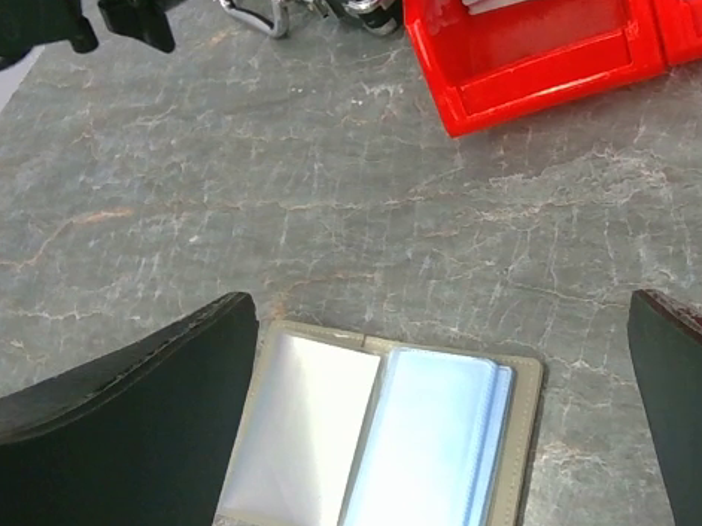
Q1. How far off are the gripper fingertips from the card holder at (483, 462) (inches)?
A1. 6.6 inches.

